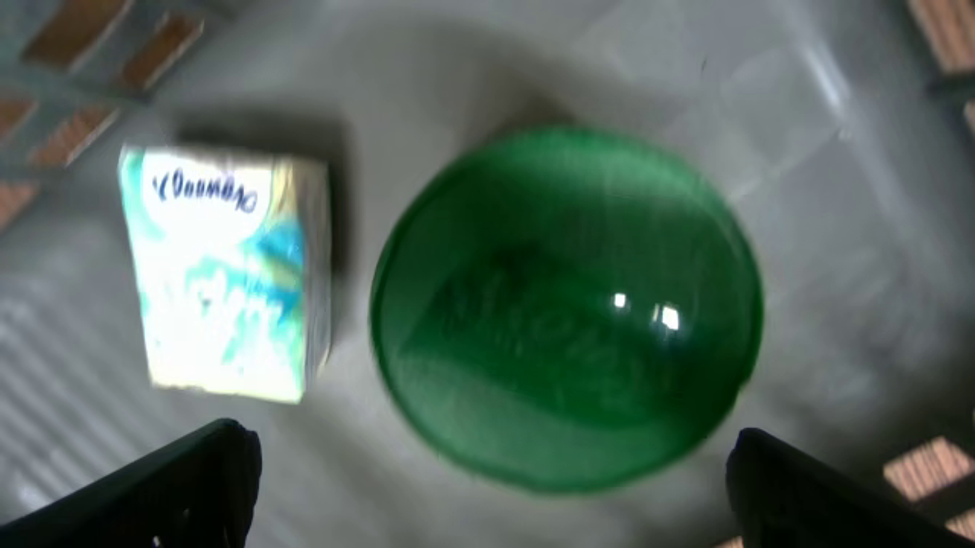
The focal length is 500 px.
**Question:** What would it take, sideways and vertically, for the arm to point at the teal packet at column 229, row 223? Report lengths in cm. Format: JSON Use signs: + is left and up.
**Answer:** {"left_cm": 7.2, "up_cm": 2.5}

